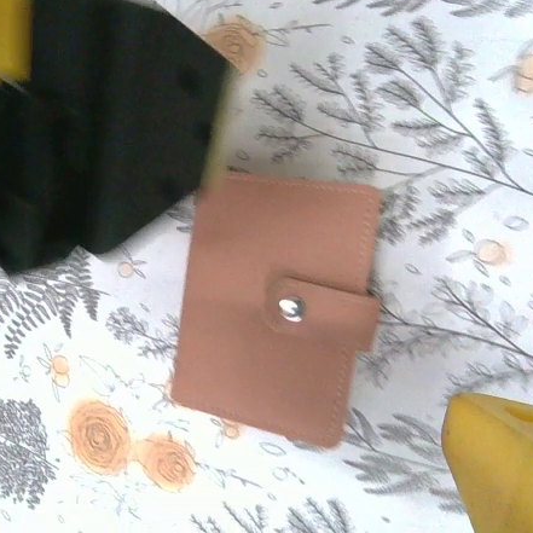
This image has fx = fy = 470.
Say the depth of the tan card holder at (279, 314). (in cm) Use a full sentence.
The depth of the tan card holder at (279, 314) is 19.3 cm.
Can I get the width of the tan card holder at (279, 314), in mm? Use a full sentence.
A gripper closing on the tan card holder at (279, 314) needs an opening of about 81 mm.
